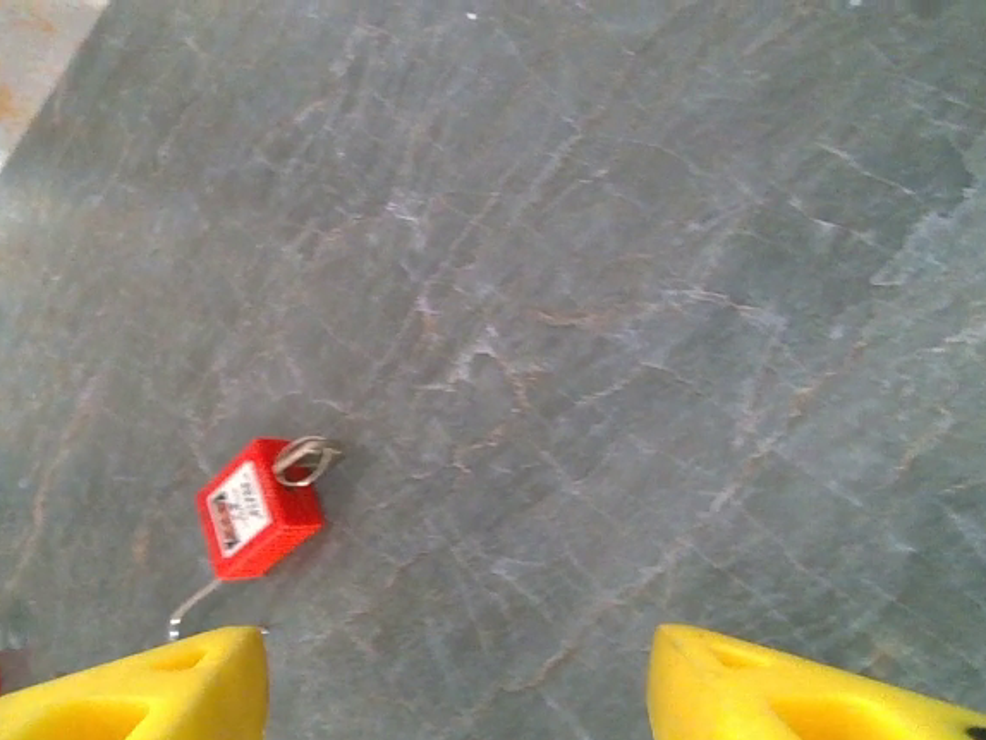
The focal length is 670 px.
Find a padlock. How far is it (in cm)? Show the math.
Pixel: (260, 510)
Endpoints: (208, 485), (272, 566)
Size in pixels = √((272 - 208)² + (566 - 485)²) = 103 px
True size ≈ 4.1 cm
Distance = focal length × true size / size in pixels = 670 × 4.1 / 103 = 26.7 cm
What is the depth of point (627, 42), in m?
0.209
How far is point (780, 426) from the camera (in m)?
0.169
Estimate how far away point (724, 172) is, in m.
0.186
